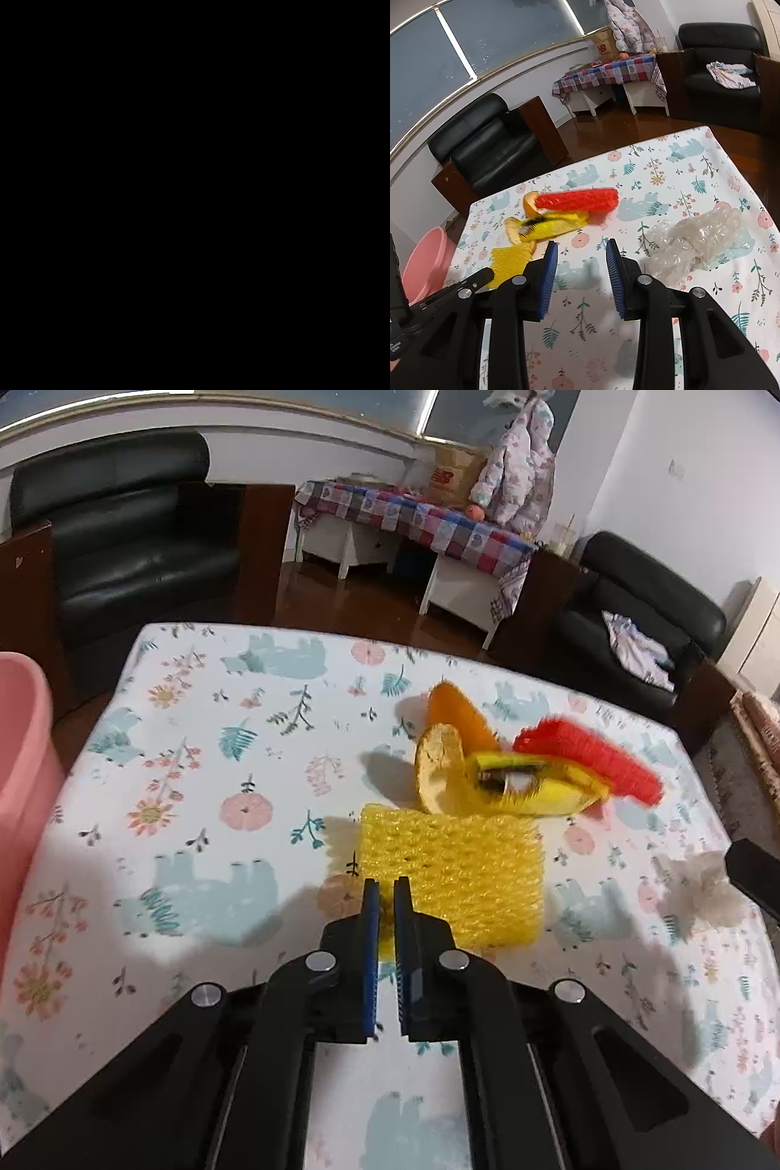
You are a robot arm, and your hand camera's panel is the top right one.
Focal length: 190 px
Need depth of pixel column 717, row 166 from the camera.
A) 90 millimeters
B) 957 millimeters
C) 198 millimeters
D) 436 millimeters
C
I need the depth offset of pixel column 579, row 67 relative to pixel column 571, row 199, please.
A) 1103 millimeters
B) 1607 millimeters
C) 757 millimeters
B
For pixel column 644, row 182 and pixel column 446, row 169, which is farther from the camera?
A) pixel column 446, row 169
B) pixel column 644, row 182
A
Can you estimate how far pixel column 644, row 182 is from pixel column 446, row 169?
A) 5890 millimeters
B) 1891 millimeters
C) 3337 millimeters
D) 1072 millimeters
D
Quick one: depth of pixel column 500, row 294?
A) 217 millimeters
B) 118 millimeters
C) 64 millimeters
C
How far away does pixel column 639, row 234 sit from the point where this was shot?
A) 188 millimeters
B) 91 millimeters
A
